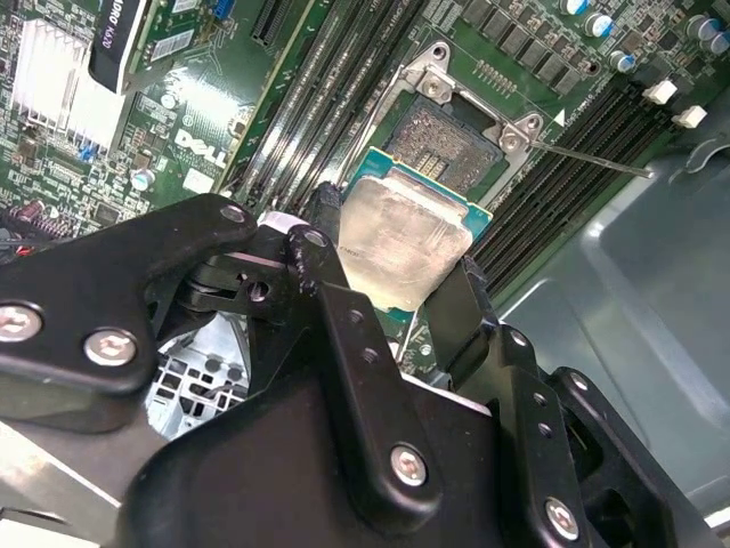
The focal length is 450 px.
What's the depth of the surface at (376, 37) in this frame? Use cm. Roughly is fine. 19 centimeters
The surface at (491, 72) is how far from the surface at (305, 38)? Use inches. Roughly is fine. 3 inches
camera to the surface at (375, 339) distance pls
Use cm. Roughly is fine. 8 centimeters
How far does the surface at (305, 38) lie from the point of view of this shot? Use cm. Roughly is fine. 18 centimeters
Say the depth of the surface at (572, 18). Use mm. 187 millimeters
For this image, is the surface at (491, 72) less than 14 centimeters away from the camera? No
